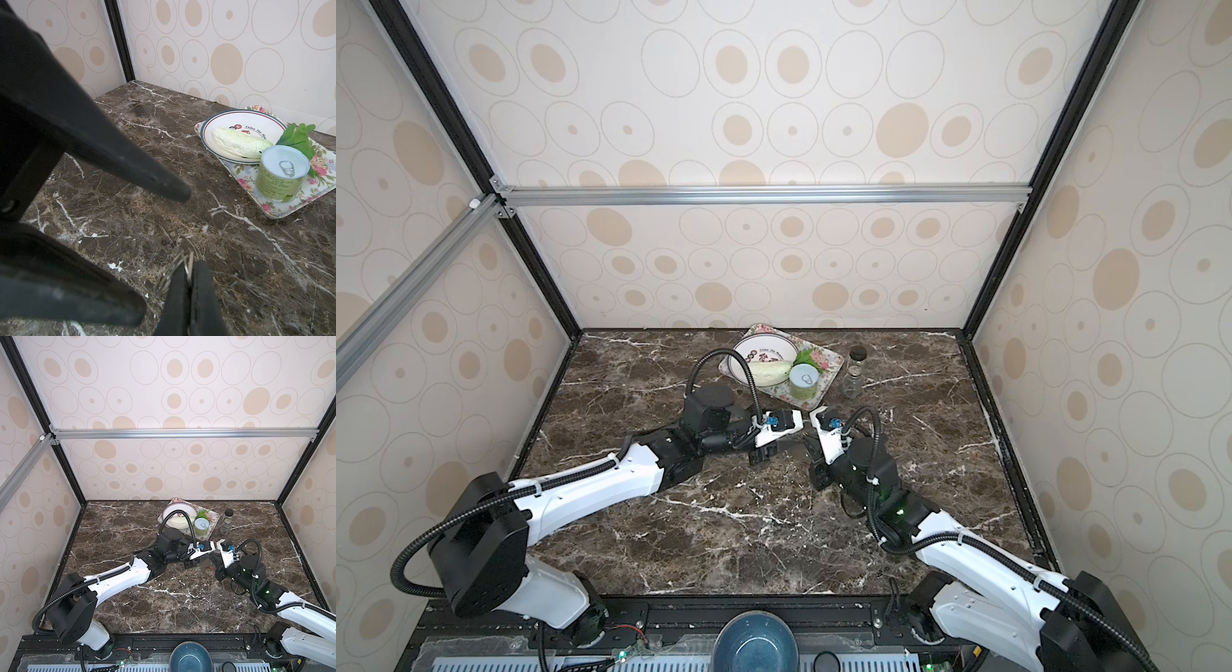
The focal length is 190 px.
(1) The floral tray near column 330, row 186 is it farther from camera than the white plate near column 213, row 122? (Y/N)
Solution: N
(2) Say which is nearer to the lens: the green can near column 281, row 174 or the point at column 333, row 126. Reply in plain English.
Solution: Looks like the green can near column 281, row 174.
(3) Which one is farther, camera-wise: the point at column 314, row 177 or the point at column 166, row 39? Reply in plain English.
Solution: That would be the point at column 166, row 39.
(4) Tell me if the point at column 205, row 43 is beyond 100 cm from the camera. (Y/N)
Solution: N
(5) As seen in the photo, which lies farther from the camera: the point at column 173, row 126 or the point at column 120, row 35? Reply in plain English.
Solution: The point at column 120, row 35 is the farther one.
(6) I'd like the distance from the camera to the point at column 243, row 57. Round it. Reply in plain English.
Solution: Roughly 49 cm.
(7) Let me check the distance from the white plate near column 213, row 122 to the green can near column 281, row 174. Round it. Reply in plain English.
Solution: The distance is about 23 cm.
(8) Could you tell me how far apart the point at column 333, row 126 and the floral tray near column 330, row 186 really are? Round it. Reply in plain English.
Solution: About 21 cm, straight-line.
